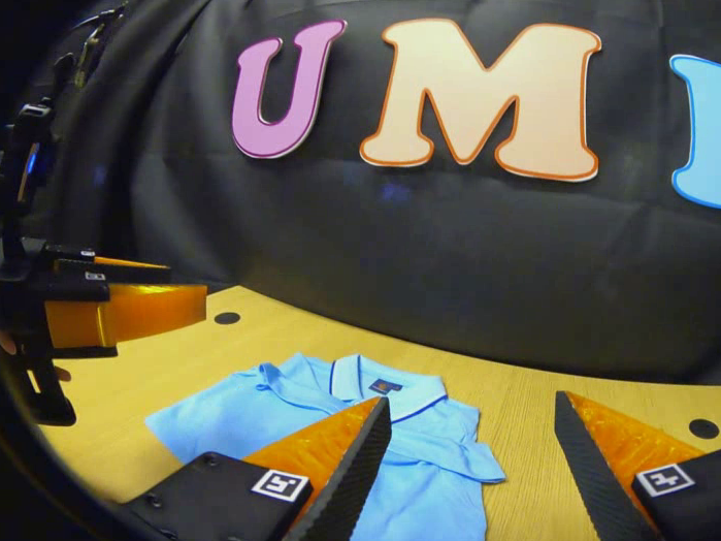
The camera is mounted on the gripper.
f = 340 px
Measure the shirt at (423, 499) to the surface at (592, 426), straight line. 24.8 centimeters.
What's the distance from my viewpoint to the surface at (574, 191)? 36.9 centimeters.
is the shirt at (423, 499) more distant from the lens than the surface at (269, 254) No.
please estimate depth for the surface at (592, 426) 8.6 centimeters.
The surface at (520, 107) to the surface at (269, 254), how far? 54.4 centimeters.
please estimate depth for the surface at (461, 204) 45.3 centimeters.
Camera-to-surface at (354, 112) range? 48.7 centimeters.
